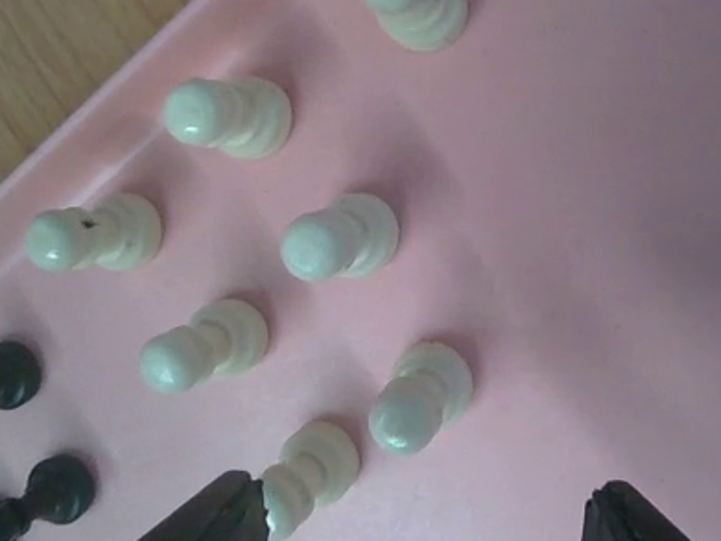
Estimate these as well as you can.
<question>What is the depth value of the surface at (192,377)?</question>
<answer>13.1 cm</answer>
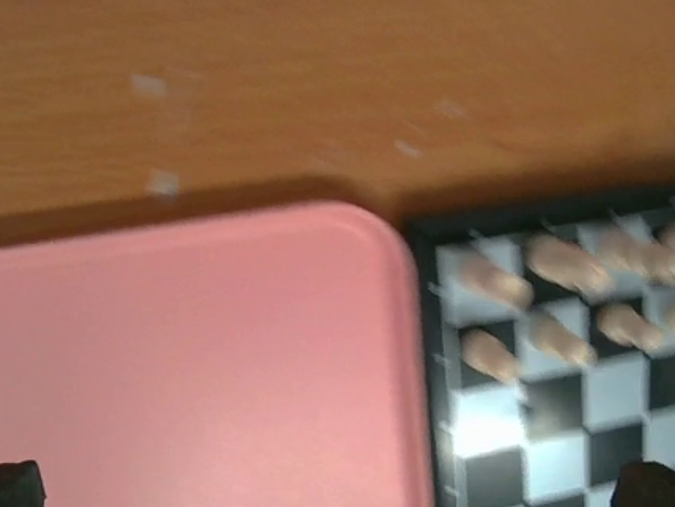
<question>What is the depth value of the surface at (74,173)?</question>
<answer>23.6 cm</answer>
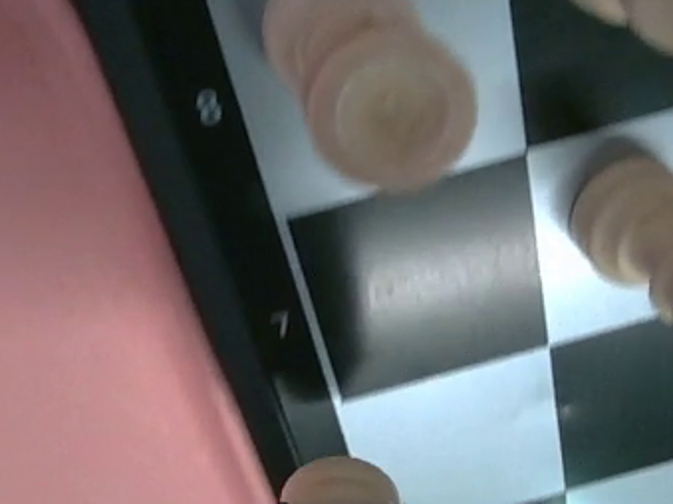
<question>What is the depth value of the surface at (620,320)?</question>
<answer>11.3 cm</answer>
